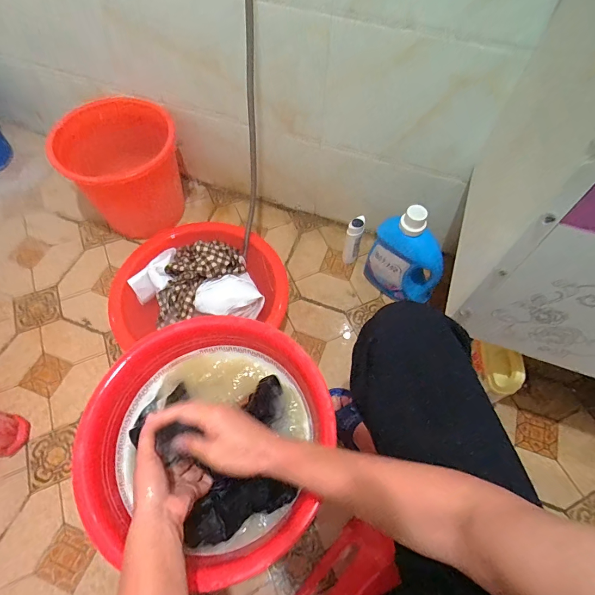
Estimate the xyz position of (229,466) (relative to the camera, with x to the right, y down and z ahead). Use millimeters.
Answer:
(-73, 182, 400)

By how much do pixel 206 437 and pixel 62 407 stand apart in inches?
26.69

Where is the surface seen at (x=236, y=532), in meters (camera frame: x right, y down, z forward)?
(-0.084, 0.322, 0.508)

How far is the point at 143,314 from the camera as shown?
3.055 feet

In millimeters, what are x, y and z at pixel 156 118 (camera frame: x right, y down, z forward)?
(-364, -460, 955)

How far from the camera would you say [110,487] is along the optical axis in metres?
0.52

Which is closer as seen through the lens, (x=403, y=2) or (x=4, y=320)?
(x=403, y=2)

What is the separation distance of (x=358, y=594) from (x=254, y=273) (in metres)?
0.71

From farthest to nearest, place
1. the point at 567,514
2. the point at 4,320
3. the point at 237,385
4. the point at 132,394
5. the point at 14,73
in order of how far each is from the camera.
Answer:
the point at 14,73 > the point at 4,320 > the point at 567,514 > the point at 237,385 > the point at 132,394

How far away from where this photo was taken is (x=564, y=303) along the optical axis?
1.672ft

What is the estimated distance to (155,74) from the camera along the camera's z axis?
98.0cm

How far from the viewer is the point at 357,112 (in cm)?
85.9

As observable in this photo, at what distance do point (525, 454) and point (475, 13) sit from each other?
921mm

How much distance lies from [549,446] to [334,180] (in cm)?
86.5

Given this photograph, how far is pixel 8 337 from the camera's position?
38.51 inches

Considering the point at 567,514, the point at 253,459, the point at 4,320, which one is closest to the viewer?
the point at 253,459

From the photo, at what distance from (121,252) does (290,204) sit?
53.7 centimetres

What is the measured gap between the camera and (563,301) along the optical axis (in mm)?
507

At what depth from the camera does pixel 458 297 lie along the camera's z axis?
62.9cm

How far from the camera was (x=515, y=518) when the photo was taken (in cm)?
29.8

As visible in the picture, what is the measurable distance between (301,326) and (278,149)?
49.6 centimetres

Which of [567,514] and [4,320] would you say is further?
[4,320]

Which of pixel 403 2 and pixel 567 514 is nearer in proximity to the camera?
pixel 403 2
